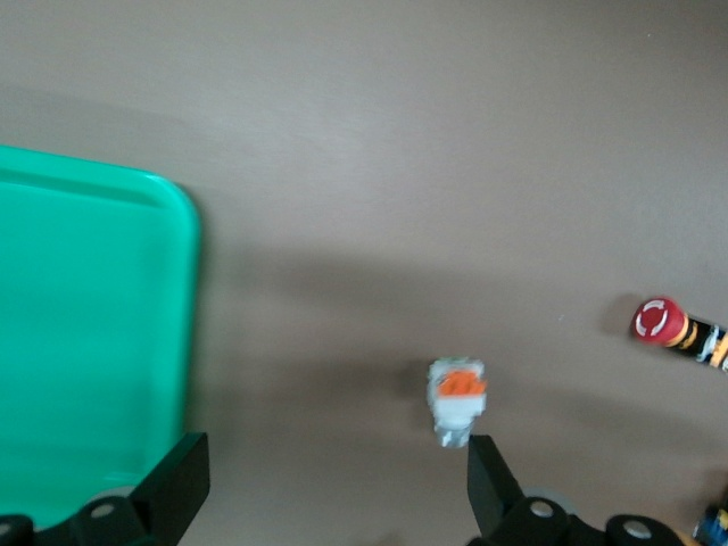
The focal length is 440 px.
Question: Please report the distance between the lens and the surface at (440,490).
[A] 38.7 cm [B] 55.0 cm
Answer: [A] 38.7 cm

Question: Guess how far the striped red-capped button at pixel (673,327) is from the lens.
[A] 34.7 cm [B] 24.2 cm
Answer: [A] 34.7 cm

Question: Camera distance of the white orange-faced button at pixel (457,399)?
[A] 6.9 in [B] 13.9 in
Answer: [B] 13.9 in

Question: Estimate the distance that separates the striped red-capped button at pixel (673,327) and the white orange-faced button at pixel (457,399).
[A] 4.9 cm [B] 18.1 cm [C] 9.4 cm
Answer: [B] 18.1 cm

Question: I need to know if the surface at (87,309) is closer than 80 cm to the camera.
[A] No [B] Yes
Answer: [B] Yes

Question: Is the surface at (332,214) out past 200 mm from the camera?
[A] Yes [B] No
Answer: [A] Yes

